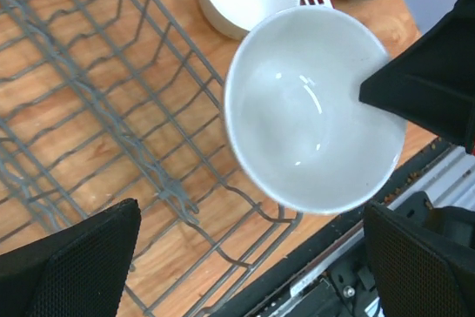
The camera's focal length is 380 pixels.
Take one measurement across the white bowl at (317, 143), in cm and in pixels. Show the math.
True size ≈ 11.3 cm
Edge pixels: (285, 11), (339, 212)
Size in the image = √((339 − 285)² + (212 − 11)²) = 208 px
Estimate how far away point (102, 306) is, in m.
0.113
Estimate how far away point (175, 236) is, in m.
0.390
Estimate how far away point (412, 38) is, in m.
0.579
